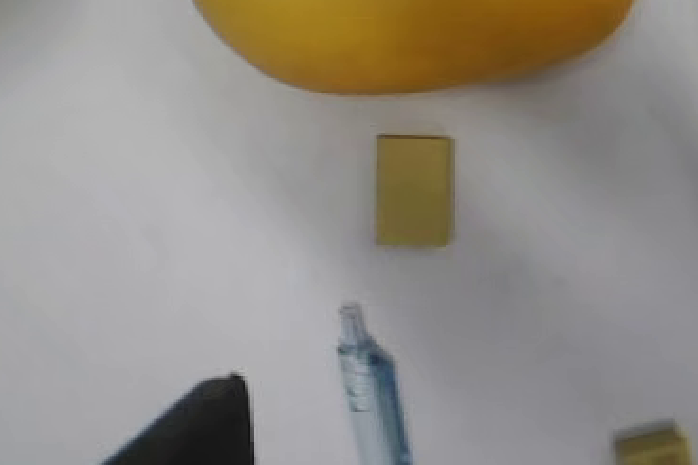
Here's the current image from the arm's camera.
The length of the eraser near (412, 162) is what? Give it in cm.
Answer:
3.2 centimetres.
narrower than 1.1 centimetres, the eraser near (412, 162)? Write 1 for yes and 0 for no.
Answer:
0
